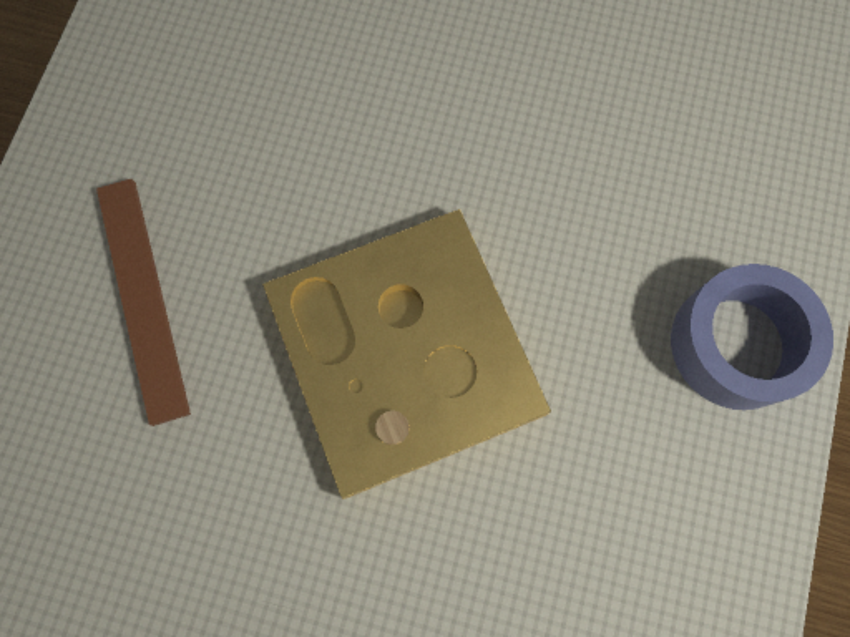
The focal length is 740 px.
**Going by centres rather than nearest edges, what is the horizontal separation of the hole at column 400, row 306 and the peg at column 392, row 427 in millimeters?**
99

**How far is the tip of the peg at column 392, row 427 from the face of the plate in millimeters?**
8

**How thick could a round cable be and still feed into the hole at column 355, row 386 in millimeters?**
11

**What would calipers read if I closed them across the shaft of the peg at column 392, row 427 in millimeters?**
25

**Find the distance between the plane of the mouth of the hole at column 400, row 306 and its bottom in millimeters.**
17

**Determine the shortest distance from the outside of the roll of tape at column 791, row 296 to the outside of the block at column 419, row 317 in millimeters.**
117

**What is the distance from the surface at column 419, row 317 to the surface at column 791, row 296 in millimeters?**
294

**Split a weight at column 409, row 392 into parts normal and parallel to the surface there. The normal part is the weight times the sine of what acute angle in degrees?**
90

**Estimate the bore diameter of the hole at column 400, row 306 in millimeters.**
37

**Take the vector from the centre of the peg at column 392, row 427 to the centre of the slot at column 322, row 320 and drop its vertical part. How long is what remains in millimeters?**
104

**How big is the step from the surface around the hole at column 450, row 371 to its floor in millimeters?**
4

